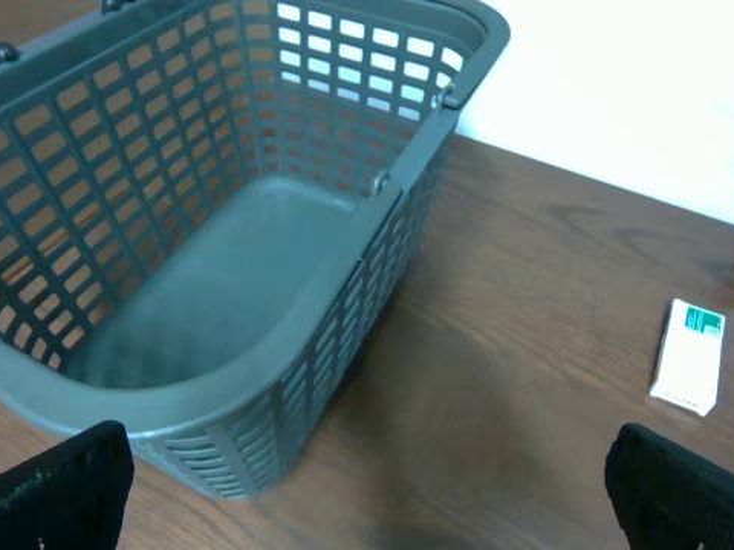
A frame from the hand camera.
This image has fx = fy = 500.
**Tell me which of pixel [182, 353] and pixel [540, 521] sits nearer to the lens.**
Pixel [540, 521].

**How far are pixel [303, 90] and pixel [540, 521] from each other?**
Around 49.0 centimetres.

**Quick sanity check: pixel [733, 401] more than 20 centimetres out from the camera?**
Yes.

**Which has the larger distance to the camera, pixel [482, 306] or pixel [136, 93]?**
Pixel [482, 306].

**what is distance between pixel [646, 471] and pixel [136, 93]**
Around 48.0 centimetres.

**Which is the more distant of pixel [646, 471] and pixel [303, 90]?**
Pixel [303, 90].

**Taking depth into account, what's the distance between pixel [482, 306] and pixel [182, 353]?**
Around 32.2 centimetres.

